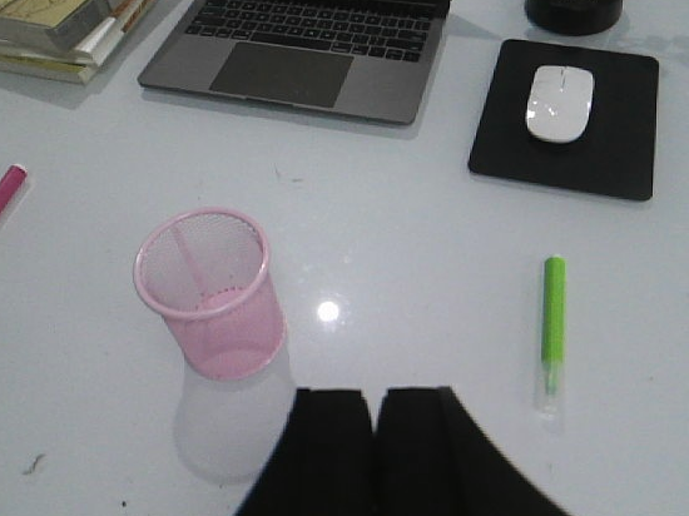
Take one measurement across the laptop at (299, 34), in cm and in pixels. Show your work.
True size ≈ 30.0 cm
Opposite edges: (182, 18), (435, 54)
Apparent size = √((435 − 182)² + (54 − 18)²) = 256 px
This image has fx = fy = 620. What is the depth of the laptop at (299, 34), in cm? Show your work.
Distance from the camera = focal length × true size ÷ apparent size = 620 × 30.0 ÷ 256 = 72.7 cm
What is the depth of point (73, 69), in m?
0.67
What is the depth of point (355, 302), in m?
0.50
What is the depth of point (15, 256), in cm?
54.4
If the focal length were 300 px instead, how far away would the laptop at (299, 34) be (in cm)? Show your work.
Distance from the camera = focal length × true size ÷ apparent size = 300 × 30.0 ÷ 256 = 35.2 cm
